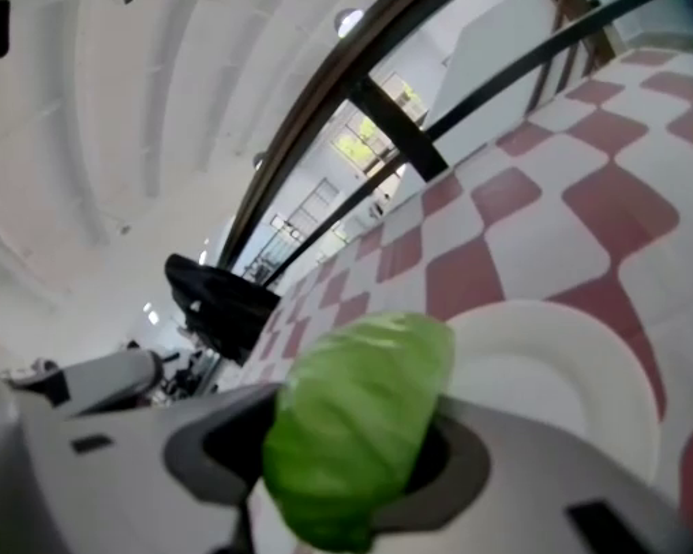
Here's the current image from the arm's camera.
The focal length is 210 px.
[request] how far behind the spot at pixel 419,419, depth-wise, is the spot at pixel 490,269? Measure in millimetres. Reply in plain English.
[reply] By about 78 mm.
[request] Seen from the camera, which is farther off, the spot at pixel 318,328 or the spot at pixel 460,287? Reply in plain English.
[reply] The spot at pixel 318,328 lies farther out.
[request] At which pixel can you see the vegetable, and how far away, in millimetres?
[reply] 351,426, 64 mm
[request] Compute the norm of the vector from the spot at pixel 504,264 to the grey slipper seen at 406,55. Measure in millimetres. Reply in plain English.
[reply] I don't see any grey slipper in this image.
